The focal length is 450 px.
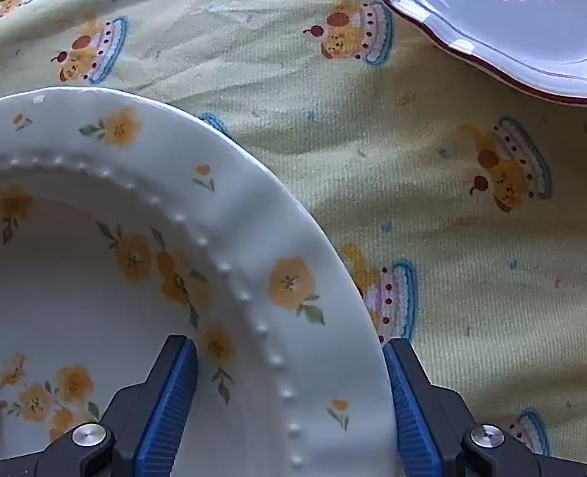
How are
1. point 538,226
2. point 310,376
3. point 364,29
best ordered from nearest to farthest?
point 310,376 < point 538,226 < point 364,29

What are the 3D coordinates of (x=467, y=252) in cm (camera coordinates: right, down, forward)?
(6.1, 0.5, 15.1)

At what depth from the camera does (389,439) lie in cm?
9.7

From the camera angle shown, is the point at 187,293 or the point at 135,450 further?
the point at 187,293

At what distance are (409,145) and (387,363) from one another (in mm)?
85

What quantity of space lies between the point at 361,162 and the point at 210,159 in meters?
0.065

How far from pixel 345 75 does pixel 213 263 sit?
0.098m

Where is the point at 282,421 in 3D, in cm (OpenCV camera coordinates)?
(-0.3, 4.5, 10.4)

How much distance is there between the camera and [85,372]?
0.420ft

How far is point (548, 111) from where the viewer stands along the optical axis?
16.0 cm

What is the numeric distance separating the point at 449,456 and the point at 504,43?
6.31 inches

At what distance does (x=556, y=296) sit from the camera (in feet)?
0.477

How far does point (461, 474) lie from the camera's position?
0.237ft

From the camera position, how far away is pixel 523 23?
163 millimetres

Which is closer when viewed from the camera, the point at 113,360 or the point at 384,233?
the point at 113,360

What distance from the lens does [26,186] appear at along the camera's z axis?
0.121 meters

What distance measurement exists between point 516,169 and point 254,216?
10.5cm

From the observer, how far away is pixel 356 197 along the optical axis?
6.11 inches

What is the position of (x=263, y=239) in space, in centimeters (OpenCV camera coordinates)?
(-0.7, 0.0, 10.9)

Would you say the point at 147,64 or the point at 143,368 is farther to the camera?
the point at 147,64

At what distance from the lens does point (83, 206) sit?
0.406 feet

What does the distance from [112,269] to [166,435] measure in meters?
0.058

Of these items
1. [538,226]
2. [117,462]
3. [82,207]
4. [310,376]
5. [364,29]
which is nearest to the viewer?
[117,462]
